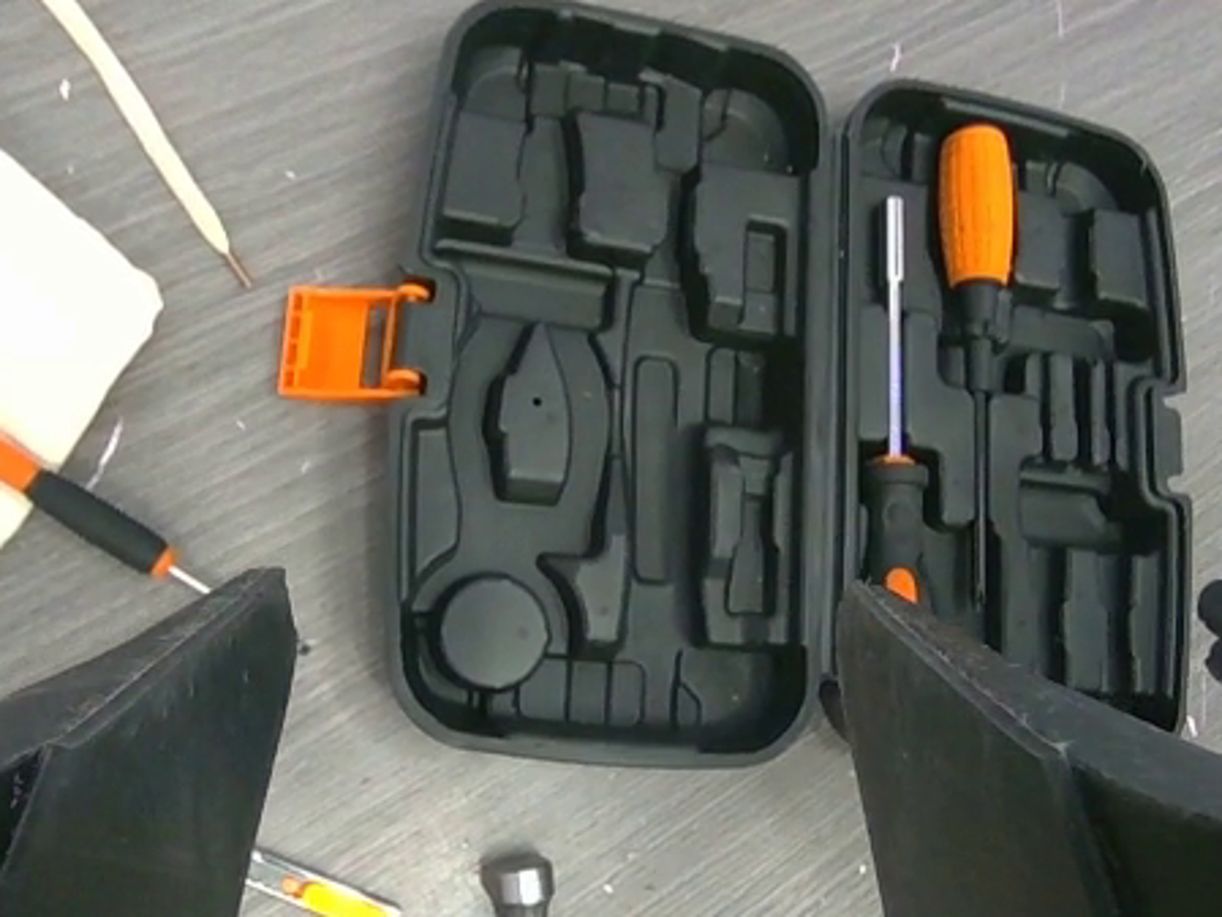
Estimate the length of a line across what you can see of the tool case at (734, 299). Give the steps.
True span ≈ 25.2 cm
Endpoints: (734, 39), (734, 763)
Span in pixels = 763 - 39 = 724 px
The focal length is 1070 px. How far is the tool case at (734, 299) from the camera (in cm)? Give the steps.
Distance = focal length * true span / span in pixels = 1070 * 25.2 / 724 = 37.2 cm
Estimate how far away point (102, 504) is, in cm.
31.7
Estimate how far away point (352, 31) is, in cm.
37.8
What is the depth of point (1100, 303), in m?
0.421
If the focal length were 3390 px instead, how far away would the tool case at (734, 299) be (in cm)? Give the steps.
Distance = focal length * true span / span in pixels = 3390 * 25.2 / 724 = 118.0 cm
